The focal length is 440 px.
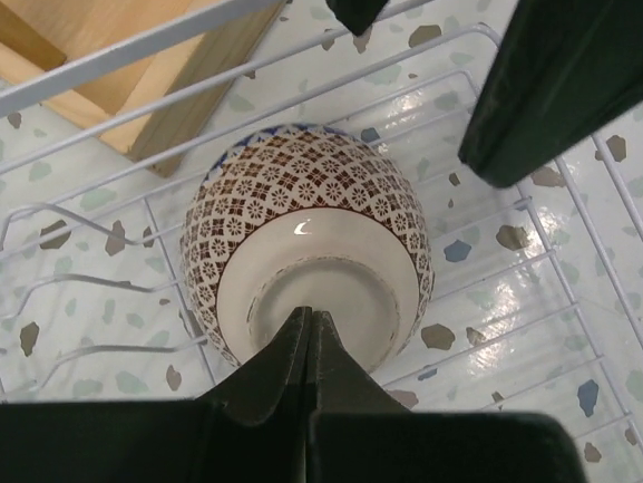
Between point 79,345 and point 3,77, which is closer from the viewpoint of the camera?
point 3,77

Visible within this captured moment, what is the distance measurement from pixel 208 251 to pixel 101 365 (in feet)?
0.491

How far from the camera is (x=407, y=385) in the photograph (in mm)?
241

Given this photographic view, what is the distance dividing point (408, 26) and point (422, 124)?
6.2 cm

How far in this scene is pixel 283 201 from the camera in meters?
0.148

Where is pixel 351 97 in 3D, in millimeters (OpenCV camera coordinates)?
(18, -86, 259)

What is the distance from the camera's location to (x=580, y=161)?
0.807 feet

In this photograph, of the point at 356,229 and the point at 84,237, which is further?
the point at 84,237

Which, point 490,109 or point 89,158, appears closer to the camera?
point 490,109

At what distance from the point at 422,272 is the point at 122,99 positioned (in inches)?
8.34

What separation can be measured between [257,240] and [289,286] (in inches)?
0.73

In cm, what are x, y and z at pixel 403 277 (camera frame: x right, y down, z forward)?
(2.9, 1.3, 15.2)

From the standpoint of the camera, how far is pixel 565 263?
0.240 metres

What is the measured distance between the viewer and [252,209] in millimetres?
150

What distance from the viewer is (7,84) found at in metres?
0.277

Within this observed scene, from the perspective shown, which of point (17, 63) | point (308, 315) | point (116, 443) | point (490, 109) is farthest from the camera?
point (17, 63)

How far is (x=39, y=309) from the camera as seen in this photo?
261mm

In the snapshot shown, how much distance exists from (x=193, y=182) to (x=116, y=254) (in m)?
0.063

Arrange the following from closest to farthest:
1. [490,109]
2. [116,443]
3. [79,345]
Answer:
[116,443] < [490,109] < [79,345]

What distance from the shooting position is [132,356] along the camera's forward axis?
0.254m

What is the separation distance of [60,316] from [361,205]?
20.8 cm

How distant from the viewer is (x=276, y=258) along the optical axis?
0.140 meters

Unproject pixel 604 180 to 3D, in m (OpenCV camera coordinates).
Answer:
(0.164, -0.035, 0.243)
